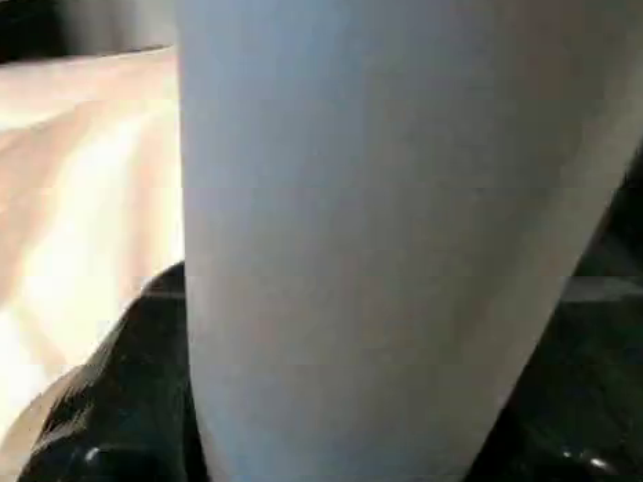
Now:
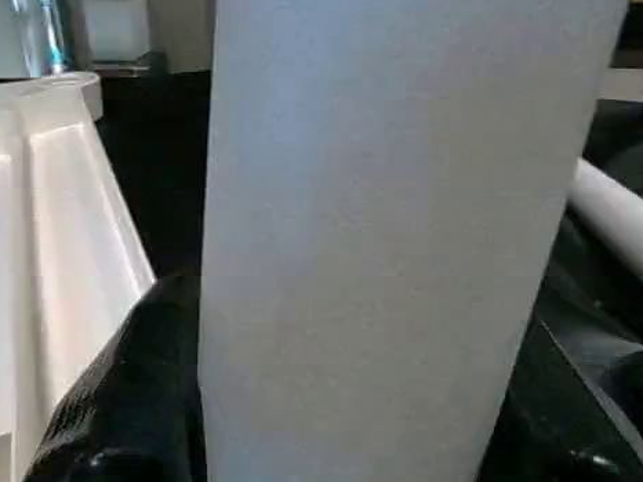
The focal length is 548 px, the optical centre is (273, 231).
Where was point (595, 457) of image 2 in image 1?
on the gripper
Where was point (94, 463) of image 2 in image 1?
on the gripper
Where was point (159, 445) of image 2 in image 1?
on the gripper
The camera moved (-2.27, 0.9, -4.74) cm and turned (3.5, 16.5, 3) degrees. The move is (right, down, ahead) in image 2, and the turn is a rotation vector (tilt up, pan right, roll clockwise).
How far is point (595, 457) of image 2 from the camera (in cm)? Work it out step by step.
Same point in image 1: it moves with the camera, so can't triangulate
Depth ~ 6.0 cm
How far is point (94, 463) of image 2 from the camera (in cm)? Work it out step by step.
Same point in image 1: it moves with the camera, so can't triangulate
Depth ~ 5.8 cm
